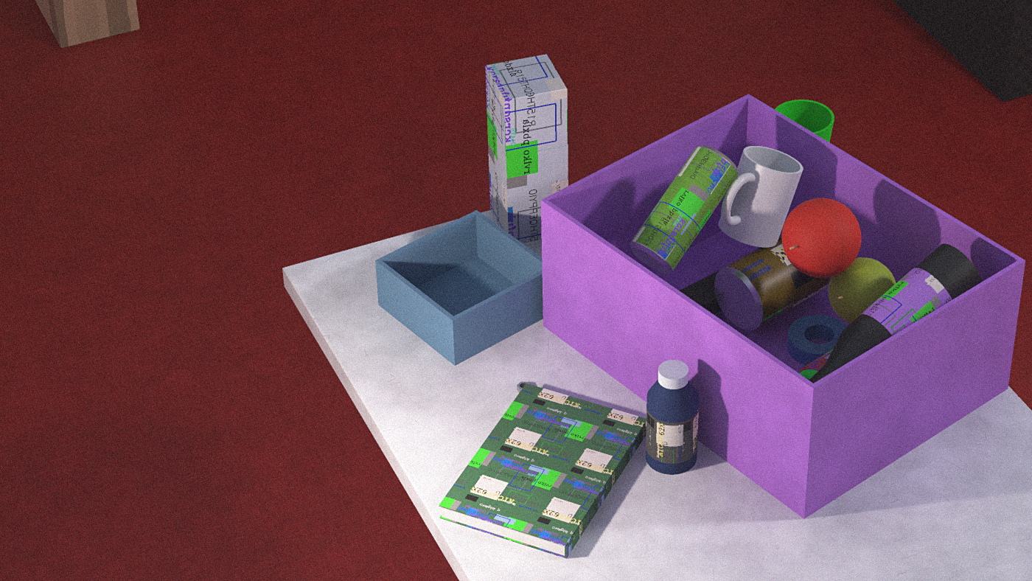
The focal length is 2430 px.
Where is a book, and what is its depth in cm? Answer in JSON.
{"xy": [544, 470], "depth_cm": 243.6}
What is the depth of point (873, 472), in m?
2.445
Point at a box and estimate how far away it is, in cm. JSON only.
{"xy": [525, 141], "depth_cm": 267.6}
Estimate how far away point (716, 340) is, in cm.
238.9
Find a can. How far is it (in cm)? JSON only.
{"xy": [684, 209], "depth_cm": 252.2}
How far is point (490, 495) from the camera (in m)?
2.409
